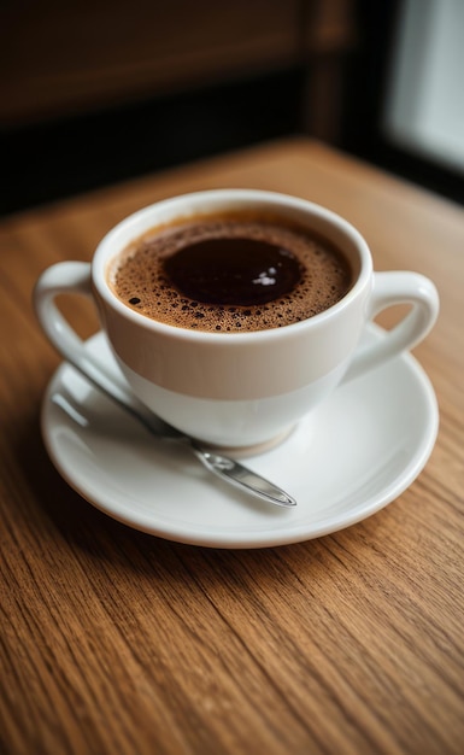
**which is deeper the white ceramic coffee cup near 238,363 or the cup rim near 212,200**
the cup rim

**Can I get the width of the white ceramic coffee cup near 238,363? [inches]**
3.4 in

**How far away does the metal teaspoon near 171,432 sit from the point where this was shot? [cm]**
40.9 cm

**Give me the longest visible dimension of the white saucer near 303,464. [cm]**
13.0 cm

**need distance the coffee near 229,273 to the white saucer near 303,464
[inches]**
2.8 in

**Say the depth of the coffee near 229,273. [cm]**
39.9 cm

